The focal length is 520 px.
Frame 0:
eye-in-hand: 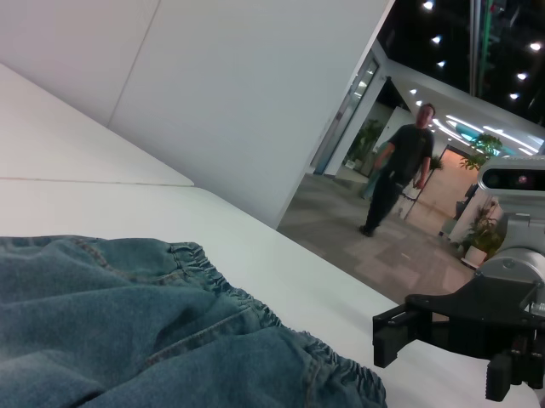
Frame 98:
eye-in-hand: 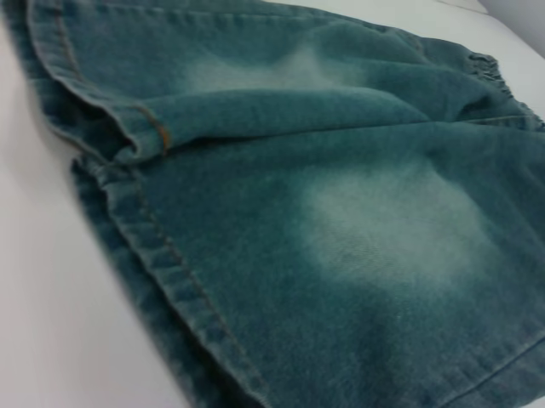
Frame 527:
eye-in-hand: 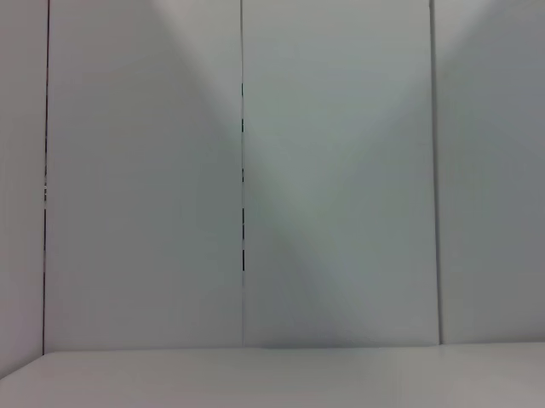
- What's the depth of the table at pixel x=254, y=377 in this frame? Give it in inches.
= 31.5
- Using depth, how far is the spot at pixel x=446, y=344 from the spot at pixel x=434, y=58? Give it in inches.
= 22.7
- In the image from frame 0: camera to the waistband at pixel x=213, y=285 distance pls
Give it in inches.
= 18.0
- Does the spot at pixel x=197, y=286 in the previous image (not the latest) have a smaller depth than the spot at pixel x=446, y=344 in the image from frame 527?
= Yes.
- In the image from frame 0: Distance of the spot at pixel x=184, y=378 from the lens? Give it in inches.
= 11.7
